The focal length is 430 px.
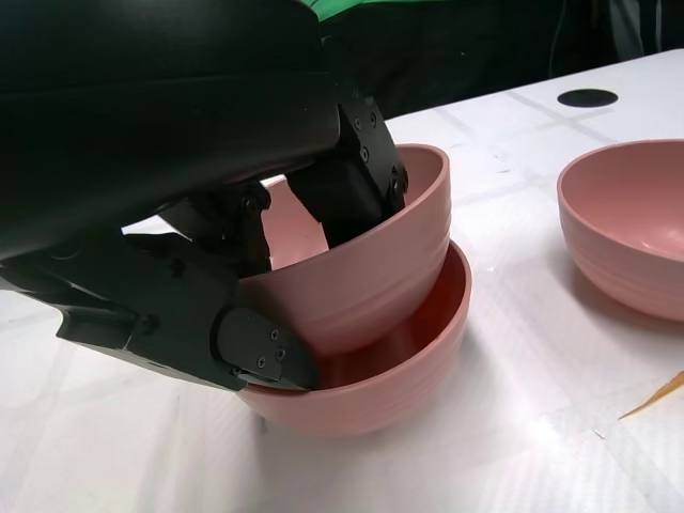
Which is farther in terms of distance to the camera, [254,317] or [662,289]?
[662,289]

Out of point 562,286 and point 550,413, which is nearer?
point 550,413

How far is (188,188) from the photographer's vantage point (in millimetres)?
71

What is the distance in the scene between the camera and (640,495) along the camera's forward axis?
0.512 ft

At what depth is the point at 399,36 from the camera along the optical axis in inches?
27.44

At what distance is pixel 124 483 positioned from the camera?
191 millimetres

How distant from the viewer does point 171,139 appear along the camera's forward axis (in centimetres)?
6.6

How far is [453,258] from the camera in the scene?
0.190 m

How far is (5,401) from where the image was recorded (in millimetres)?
243

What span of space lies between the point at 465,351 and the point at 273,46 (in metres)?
0.184

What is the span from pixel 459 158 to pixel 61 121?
388 millimetres

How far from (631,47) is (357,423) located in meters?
0.781

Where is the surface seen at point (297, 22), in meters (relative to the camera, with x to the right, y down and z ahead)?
(-0.010, -0.047, 0.084)

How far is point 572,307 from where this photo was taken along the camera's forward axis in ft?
0.770

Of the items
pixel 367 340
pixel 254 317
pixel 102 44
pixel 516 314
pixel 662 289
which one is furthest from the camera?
pixel 516 314

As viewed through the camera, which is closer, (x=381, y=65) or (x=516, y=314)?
(x=516, y=314)

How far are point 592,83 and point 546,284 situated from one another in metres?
0.394

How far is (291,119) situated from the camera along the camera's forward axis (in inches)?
3.36

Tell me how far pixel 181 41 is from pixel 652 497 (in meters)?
0.205

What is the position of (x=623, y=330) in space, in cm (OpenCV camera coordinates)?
(14.2, 3.8, 21.6)

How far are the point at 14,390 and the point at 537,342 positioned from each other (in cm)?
29.9

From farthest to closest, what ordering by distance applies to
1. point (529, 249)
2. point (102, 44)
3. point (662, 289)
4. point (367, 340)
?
1. point (529, 249)
2. point (662, 289)
3. point (367, 340)
4. point (102, 44)

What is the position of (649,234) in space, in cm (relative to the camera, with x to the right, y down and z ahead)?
(18.6, -1.4, 25.9)
